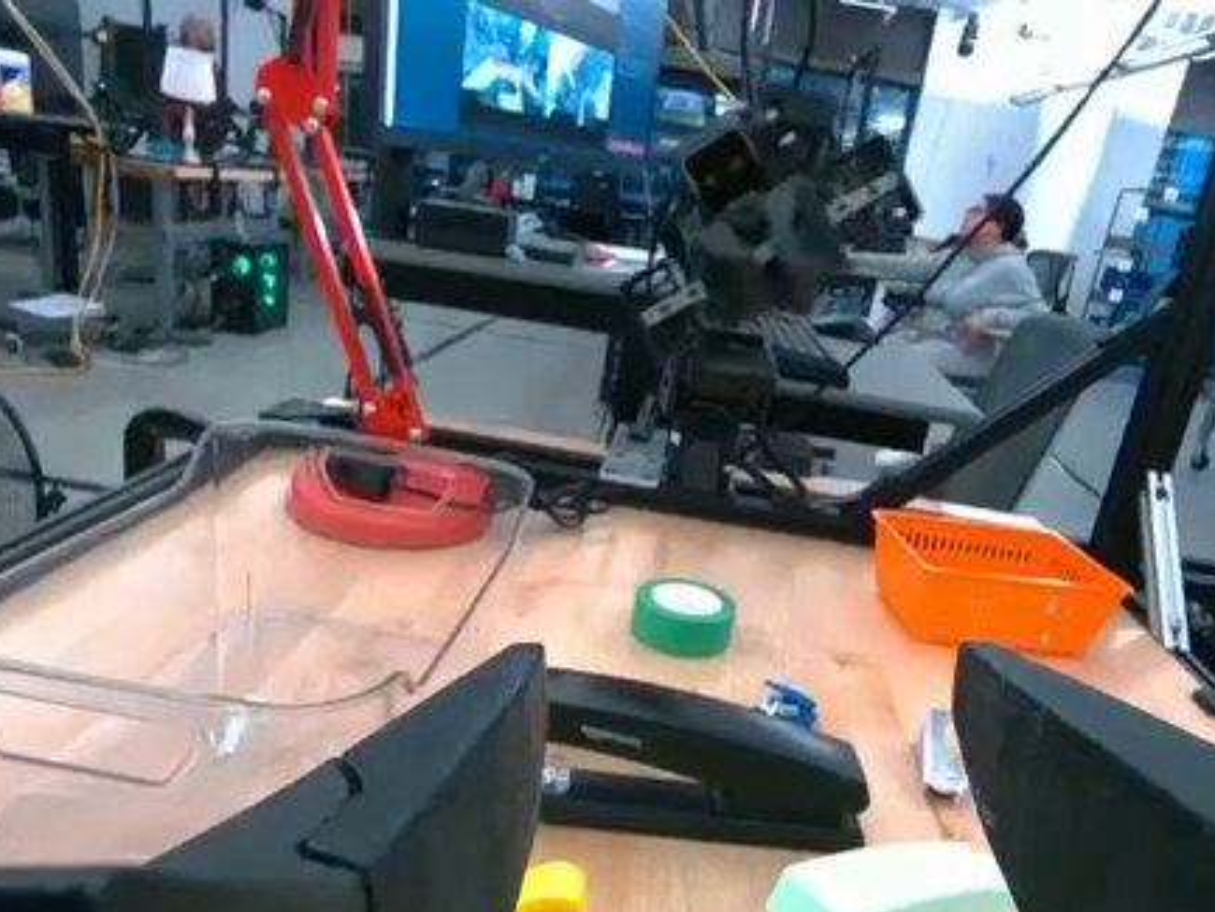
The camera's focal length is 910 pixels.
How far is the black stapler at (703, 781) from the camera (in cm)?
37.6
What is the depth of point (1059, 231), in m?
4.573
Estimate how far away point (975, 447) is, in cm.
75.4
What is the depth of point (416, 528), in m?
0.614
